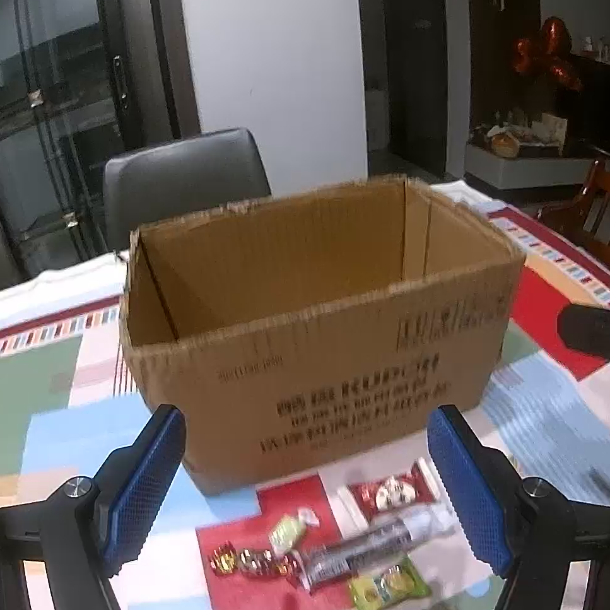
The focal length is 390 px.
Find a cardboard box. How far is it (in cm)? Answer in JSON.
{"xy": [305, 330], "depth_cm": 18.0}
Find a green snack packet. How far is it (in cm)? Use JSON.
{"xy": [400, 583], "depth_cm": 18.3}
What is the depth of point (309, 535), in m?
0.227
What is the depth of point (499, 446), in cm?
26.3
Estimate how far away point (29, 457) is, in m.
0.279
